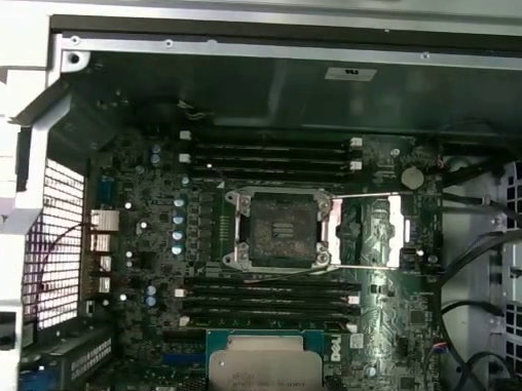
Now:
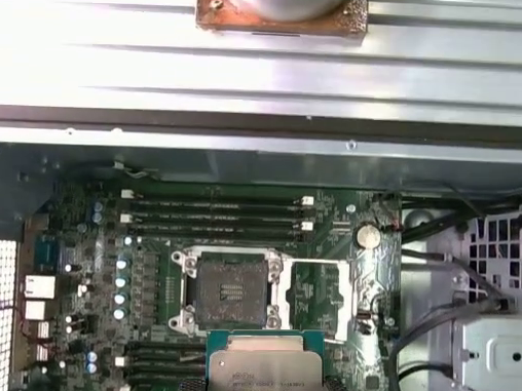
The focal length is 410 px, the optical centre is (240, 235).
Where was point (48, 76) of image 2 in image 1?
hidden
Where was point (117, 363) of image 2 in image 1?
[177, 295]
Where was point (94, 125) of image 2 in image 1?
[190, 36]
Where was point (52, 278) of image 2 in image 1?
[117, 212]
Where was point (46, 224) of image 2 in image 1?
[110, 162]
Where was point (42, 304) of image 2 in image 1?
[107, 236]
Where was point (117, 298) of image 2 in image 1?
[175, 235]
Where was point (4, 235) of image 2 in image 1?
[75, 166]
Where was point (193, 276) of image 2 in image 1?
[247, 215]
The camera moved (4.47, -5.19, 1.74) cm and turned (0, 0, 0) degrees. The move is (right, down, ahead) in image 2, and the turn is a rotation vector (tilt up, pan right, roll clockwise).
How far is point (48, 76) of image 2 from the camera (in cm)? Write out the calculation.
In image 1: hidden, so can't triangulate
Depth by eye ≈ 37.2 cm
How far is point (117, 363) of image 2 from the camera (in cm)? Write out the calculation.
In image 1: (177, 295)
Lens distortion: small
Without the rotation = (177, 295) rotated by (0, 0, 0) degrees = (177, 295)
Parallax in y = 295 - 363 = -68 px
Pixels from centre = 295 - 235 = 60 px
Depth = (focal length · move down - pixels from centre · move ahead) / parallax = (410 · (-5.19) - 60 · 1.74) / (-68) = (-2127.9 - 104.4) / (-68) = -2232.3 / (-68) = 32.8 cm
